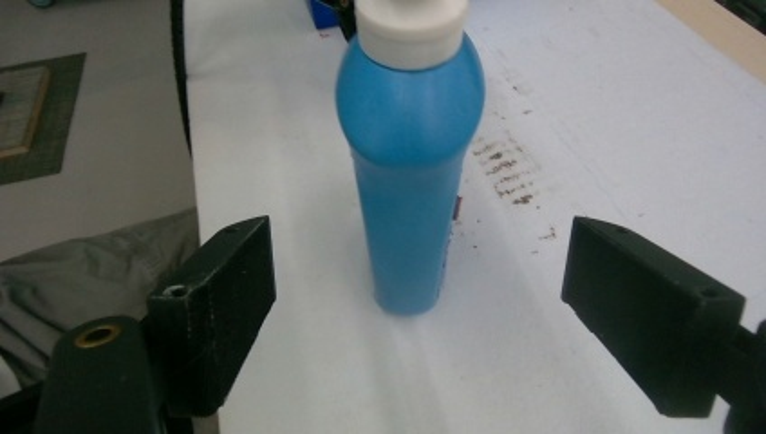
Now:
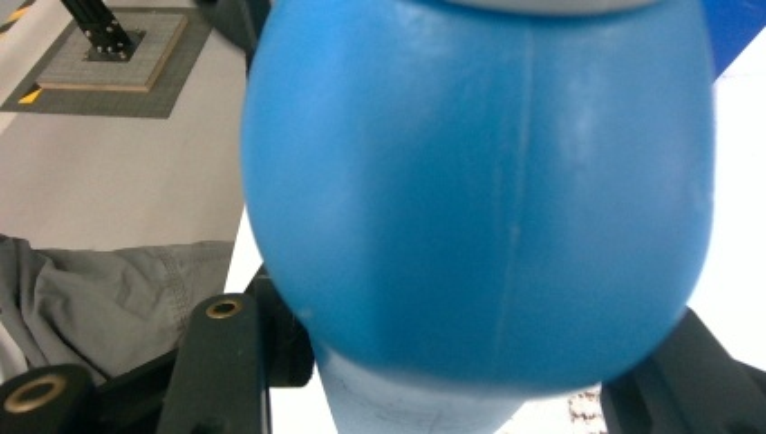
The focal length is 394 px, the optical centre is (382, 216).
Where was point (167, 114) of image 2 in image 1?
[57, 169]
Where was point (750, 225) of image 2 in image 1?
[580, 53]
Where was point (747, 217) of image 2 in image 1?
[576, 50]
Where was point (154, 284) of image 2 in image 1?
[120, 254]
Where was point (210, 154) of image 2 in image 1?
[121, 194]
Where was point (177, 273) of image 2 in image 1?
[140, 242]
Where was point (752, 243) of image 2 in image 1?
[584, 63]
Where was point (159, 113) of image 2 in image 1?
[49, 169]
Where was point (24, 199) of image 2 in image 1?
out of view
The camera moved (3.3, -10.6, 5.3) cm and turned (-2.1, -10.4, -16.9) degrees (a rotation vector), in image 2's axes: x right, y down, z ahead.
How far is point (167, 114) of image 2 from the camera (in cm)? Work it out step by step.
In image 1: (57, 169)
Lens distortion: small
With the camera's turn undone = (57, 169) rotated by (2.1, 10.4, 16.9) degrees = (185, 87)
Disparity in y = 87 - 114 = -27 px
Pixels from centre = 87 - 216 = -129 px
Depth = (focal length · move down - pixels from centre · move ahead) / disparity = (394 · (-10.6) - (-129) · 5.3) / (-27) = (-4176.4 - (-683.7)) / (-27) = -3492.7 / (-27) = 129.4 cm
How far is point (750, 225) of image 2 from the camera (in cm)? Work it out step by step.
In image 1: (580, 53)
Lens distortion: small
With the camera's turn undone = (580, 53) rotated by (2.1, 10.4, 16.9) degrees = (732, 99)
Disparity in y = 99 - 225 = -126 px
Pixels from centre = 99 - 216 = -117 px
Depth = (focal length · move down - pixels from centre · move ahead) / disparity = (394 · (-10.6) - (-117) · 5.3) / (-126) = (-4176.4 - (-620.1)) / (-126) = -3556.3 / (-126) = 28.2 cm
